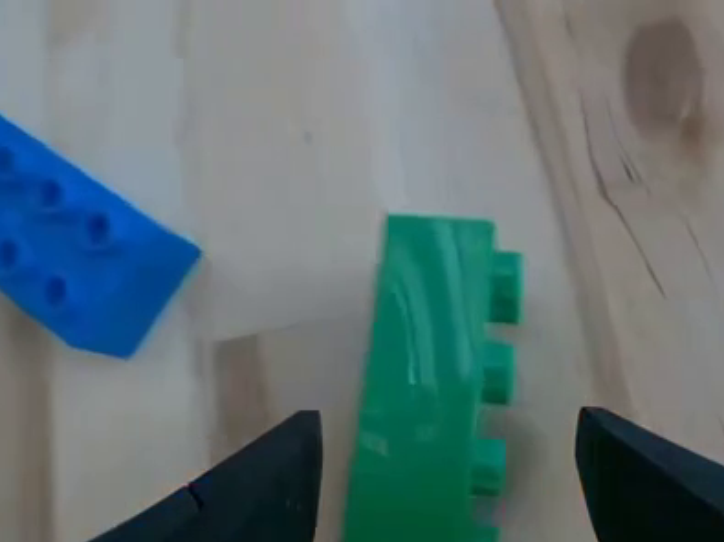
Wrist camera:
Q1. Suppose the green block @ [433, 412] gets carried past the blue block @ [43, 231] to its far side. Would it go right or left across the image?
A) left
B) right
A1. A)

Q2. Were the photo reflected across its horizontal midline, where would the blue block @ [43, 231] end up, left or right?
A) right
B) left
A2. B)

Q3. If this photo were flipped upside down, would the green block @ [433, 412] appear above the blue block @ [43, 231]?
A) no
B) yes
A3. B)

